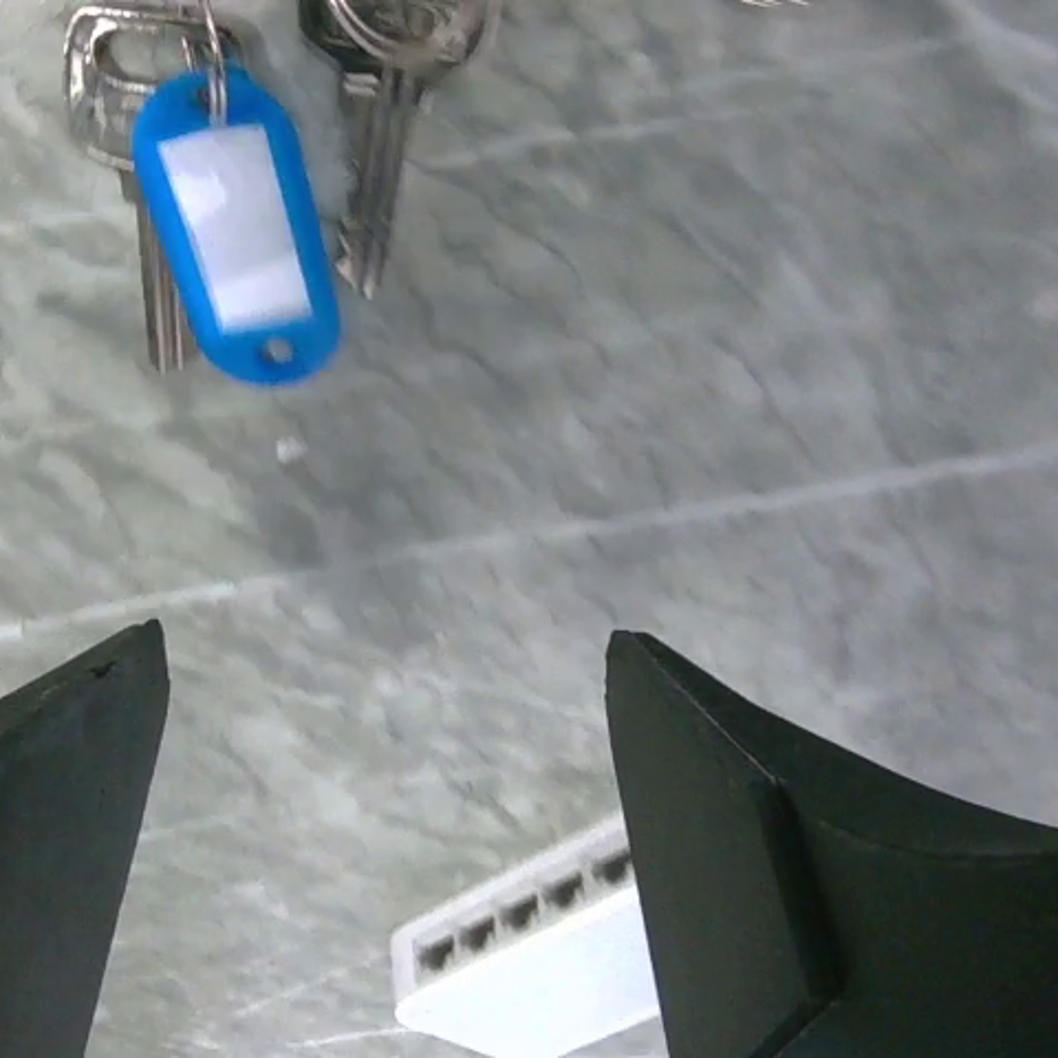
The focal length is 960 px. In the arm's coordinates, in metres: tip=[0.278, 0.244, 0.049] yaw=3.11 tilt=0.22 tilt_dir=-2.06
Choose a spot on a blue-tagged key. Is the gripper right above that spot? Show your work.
Blue-tagged key: pixel (230, 199)
Spot straight below the gripper: (376, 512)
Offset right in the picture ≈ -0.018 m
Offset up in the picture ≈ 0.061 m
Picture right, in the arm's axes = (cos(yaw), sin(yaw)) = (cos(3.11), sin(3.11)) = (-1.000, 0.032)
Picture up, in the arm's axes = (-sin(yaw), cos(yaw)) = (-0.032, -1.000)
Move = offset right × picture right + offset up × picture up = -0.018 × (-1.000, 0.032) + 0.061 × (-0.032, -1.000) = (0.016, -0.062) m
Target = tip + move = (0.278, 0.244) + (0.016, -0.062) = (0.294, 0.182) m
Length of the move = √(0.016² + (-0.062)²) = 0.064 m
Lined up (within 0.02 m)? 0.064 ≥ 0.02, so no
